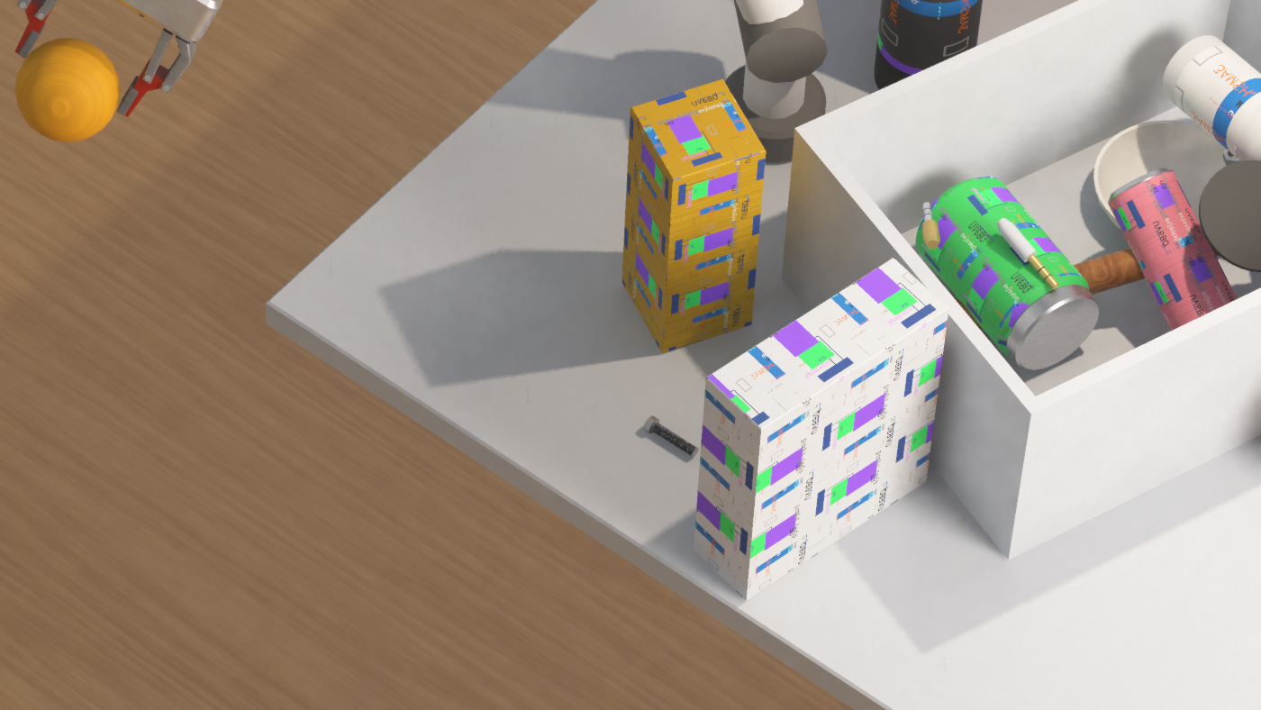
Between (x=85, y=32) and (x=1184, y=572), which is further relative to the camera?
(x=85, y=32)

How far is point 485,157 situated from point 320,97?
1.223 metres

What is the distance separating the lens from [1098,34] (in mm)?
3659

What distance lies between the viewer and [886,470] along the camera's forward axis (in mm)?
3510

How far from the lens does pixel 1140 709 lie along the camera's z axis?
344.8 centimetres

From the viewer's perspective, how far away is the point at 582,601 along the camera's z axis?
4.571 metres

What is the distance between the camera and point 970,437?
349.6cm

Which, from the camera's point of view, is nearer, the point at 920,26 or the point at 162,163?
the point at 920,26

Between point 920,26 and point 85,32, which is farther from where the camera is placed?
point 85,32

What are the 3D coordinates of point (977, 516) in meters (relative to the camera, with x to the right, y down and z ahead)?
(0.249, 0.116, 3.541)

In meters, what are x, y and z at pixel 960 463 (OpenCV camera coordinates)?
(0.236, 0.078, 3.529)

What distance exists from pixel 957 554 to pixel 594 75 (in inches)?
20.48

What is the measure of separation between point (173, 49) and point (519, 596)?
758 millimetres

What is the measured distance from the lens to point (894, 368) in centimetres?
341.3

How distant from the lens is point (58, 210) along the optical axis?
4843 millimetres

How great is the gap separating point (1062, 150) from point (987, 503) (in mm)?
356

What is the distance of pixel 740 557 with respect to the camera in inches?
136.39

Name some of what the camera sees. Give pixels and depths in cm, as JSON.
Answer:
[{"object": "bolt", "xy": [669, 436], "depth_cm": 357.2}, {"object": "plug", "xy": [929, 228], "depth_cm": 359.9}]
